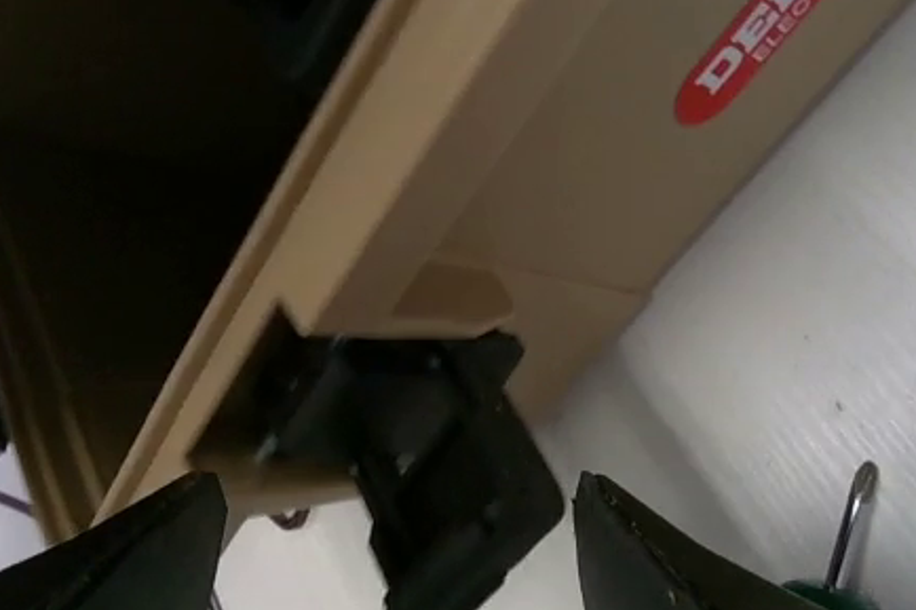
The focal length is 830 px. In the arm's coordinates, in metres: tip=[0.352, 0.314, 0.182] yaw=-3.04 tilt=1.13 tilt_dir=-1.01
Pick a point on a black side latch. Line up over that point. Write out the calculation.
Black side latch: at (416, 416)
Going straight down, the gripper lands at: (486, 486)
Error right in the image: about -0.027 m
Error up in the image: about 0.014 m
Image right, in the arm's axes = (cos(yaw), sin(yaw)) = (cos(-3.04), sin(-3.04)) = (-0.995, -0.101)
Image up, in the arm's axes = (-sin(yaw), cos(yaw)) = (0.101, -0.995)
Move = error right * image right + error up * image up = -0.027 * (-0.995, -0.101) + 0.014 * (0.101, -0.995) = (0.028, -0.011) m
Target = tip + move = (0.352, 0.314) + (0.028, -0.011) = (0.380, 0.303) m
Length of the move = sqrt(0.028^2 + (-0.011)^2) = 0.030 m
Lined up before moving (within 0.02 m)? 0.030 >= 0.02, so no
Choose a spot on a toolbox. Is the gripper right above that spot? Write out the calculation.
Toolbox: at (201, 169)
Going straight down, the gripper lands at: (486, 486)
Error right in the image: about -0.209 m
Error up in the image: about 0.126 m
Image right, in the arm's axes = (cos(yaw), sin(yaw)) = (cos(-3.04), sin(-3.04)) = (-0.995, -0.101)
Image up, in the arm's axes = (-sin(yaw), cos(yaw)) = (0.101, -0.995)
Move = error right * image right + error up * image up = -0.209 * (-0.995, -0.101) + 0.126 * (0.101, -0.995) = (0.221, -0.104) m
Target = tip + move = (0.352, 0.314) + (0.221, -0.104) = (0.573, 0.210) m
Length of the move = sqrt(0.221^2 + (-0.104)^2) = 0.244 m
Lined up (within 0.02 m)? 0.244 >= 0.02, so no
